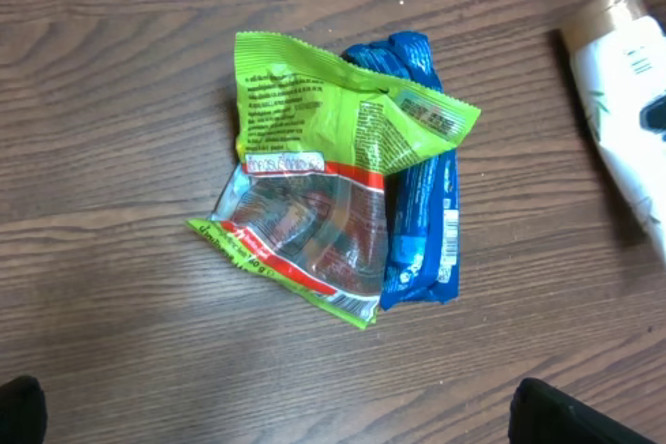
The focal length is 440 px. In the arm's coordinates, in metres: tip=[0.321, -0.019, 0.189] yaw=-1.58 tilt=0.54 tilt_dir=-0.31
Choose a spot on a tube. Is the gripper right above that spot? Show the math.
Tube: at (631, 67)
Where the gripper would land: (216, 313)
Gap right in the picture ≈ 0.287 m
Gap up in the picture ≈ 0.177 m
Picture right, in the arm's axes = (cos(yaw), sin(yaw)) = (cos(-1.58), sin(-1.58)) = (-0.009, -1.000)
Picture up, in the arm's axes = (-sin(yaw), cos(yaw)) = (1.000, -0.009)
Move = gap right · picture right + gap up · picture up = 0.287 · (-0.009, -1.000) + 0.177 · (1.000, -0.009) = (0.174, -0.289) m
Target = tip + move = (0.321, -0.019) + (0.174, -0.289) = (0.495, -0.308) m
Distance to move = √(0.174² + (-0.289)²) = 0.337 m
Lined up (within 0.02 m)? 0.337 ≥ 0.02, so no
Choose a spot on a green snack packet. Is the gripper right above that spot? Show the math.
Green snack packet: at (343, 123)
Where the gripper would land: (216, 313)
Gap right in the picture ≈ 0.064 m
Gap up in the picture ≈ 0.112 m
Picture right, in the arm's axes = (cos(yaw), sin(yaw)) = (cos(-1.58), sin(-1.58)) = (-0.009, -1.000)
Picture up, in the arm's axes = (-sin(yaw), cos(yaw)) = (1.000, -0.009)
Move = gap right · picture right + gap up · picture up = 0.064 · (-0.009, -1.000) + 0.112 · (1.000, -0.009) = (0.111, -0.065) m
Target = tip + move = (0.321, -0.019) + (0.111, -0.065) = (0.432, -0.084) m
Distance to move = √(0.111² + (-0.065)²) = 0.129 m
Lined up (within 0.02 m)? 0.129 ≥ 0.02, so no
